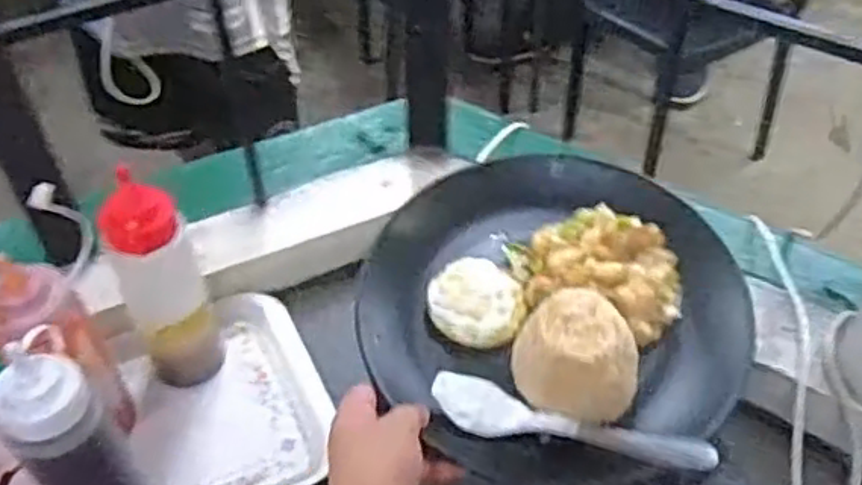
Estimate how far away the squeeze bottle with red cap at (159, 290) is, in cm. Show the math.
Edges: (118, 167), (198, 385)
Actual size ≈ 18.0 cm
Size in the image = √((198 - 118)² + (385 - 167)²) = 232 px
Focal length ≈ 860 px
Distance = focal length · actual size / size in the image = 860 · 18.0 / 232 = 66.7 cm
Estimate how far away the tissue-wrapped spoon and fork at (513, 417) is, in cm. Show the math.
Edges: (431, 395), (718, 467)
Actual size ≈ 19.8 cm
Size in the image = √((718 - 431)² + (467 - 395)²) = 296 px
Distance = focal length · actual size / size in the image = 860 · 19.8 / 296 = 57.5 cm
